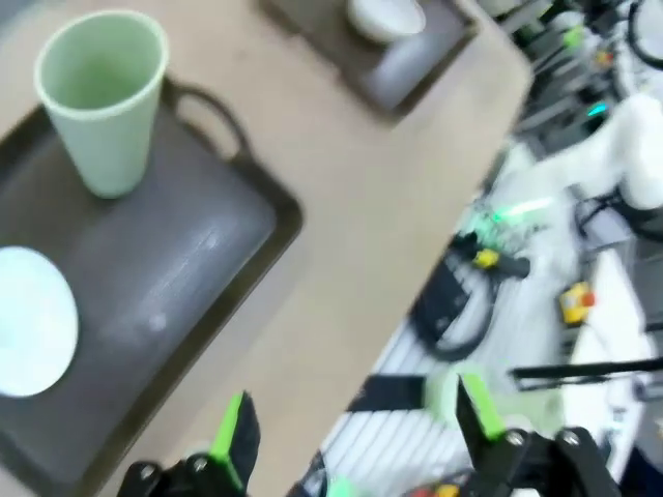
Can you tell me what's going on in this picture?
A gripper with black and bright green fingers is above a light tabletop holding dark trays with a pale green cup and whitish dishes, with cluttered equipment beyond the table.
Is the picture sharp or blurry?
Blurry, especially the background.
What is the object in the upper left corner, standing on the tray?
It is a pale green cup.
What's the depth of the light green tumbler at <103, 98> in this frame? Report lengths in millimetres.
257 mm.
